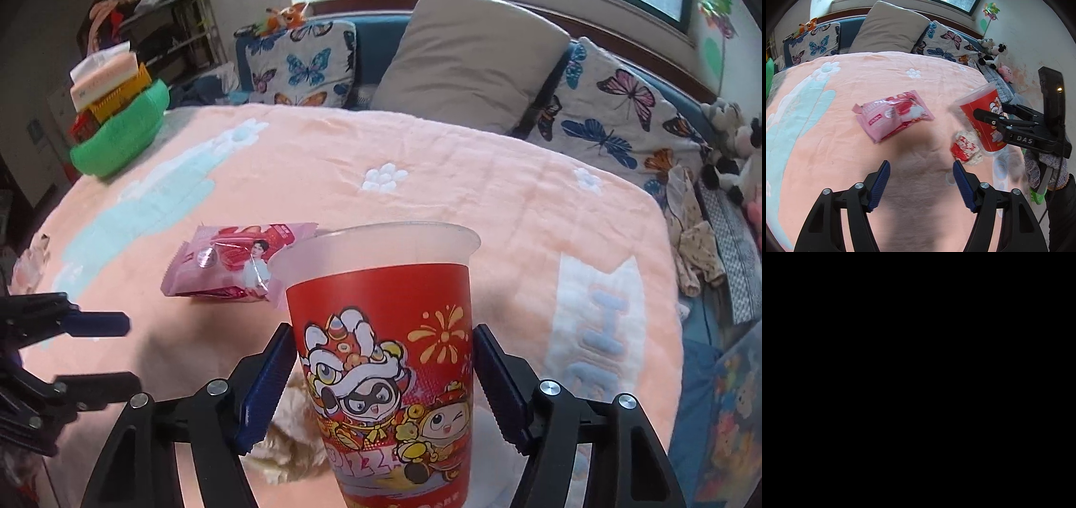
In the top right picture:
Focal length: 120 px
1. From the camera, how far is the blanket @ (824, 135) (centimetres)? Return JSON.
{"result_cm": 15.6}
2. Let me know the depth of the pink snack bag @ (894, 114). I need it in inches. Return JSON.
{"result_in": 6.9}
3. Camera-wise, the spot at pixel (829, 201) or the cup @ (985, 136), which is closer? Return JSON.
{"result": "spot at pixel (829, 201)"}
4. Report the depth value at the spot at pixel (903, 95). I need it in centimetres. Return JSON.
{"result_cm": 20.1}
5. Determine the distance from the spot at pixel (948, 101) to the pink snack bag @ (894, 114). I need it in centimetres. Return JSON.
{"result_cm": 15.0}
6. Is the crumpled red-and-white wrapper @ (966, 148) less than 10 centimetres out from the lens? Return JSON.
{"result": false}
